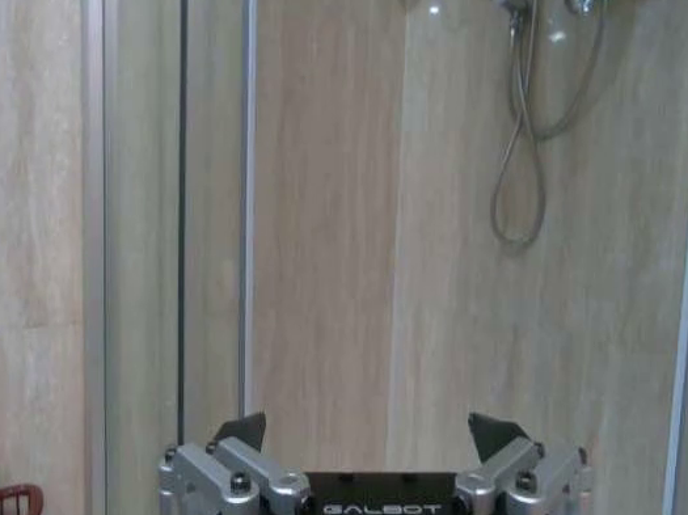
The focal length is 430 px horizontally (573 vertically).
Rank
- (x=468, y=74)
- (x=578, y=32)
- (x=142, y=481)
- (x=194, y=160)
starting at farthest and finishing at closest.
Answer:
(x=468, y=74) > (x=578, y=32) > (x=142, y=481) > (x=194, y=160)

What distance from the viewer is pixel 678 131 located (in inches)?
32.58

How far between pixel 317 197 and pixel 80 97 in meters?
0.552

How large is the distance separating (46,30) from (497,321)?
1.045 m

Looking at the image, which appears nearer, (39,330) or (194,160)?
(194,160)

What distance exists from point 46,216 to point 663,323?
3.799ft

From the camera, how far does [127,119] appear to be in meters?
0.809

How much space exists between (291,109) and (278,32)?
0.135 metres

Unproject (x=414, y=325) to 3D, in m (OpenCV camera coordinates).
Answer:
(0.214, 0.153, 1.277)

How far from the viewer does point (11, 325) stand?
0.716 metres

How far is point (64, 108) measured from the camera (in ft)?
2.489

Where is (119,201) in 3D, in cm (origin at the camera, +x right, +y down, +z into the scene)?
(-41.4, -7.8, 79.9)

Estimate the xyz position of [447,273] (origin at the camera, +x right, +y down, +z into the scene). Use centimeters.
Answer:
(29.2, 3.3, 120.0)

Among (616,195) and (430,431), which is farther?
(430,431)

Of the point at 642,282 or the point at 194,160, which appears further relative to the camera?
the point at 642,282

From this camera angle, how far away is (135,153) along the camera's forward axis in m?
0.823

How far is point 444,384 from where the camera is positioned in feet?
3.932

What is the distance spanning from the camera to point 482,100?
113.5 centimetres

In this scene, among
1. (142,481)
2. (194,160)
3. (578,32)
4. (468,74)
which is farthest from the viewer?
(468,74)

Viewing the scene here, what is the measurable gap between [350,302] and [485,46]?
24.64 inches

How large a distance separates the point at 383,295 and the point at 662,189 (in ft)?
2.367

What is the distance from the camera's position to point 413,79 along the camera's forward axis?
51.39 inches

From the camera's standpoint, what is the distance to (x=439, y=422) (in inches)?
47.50
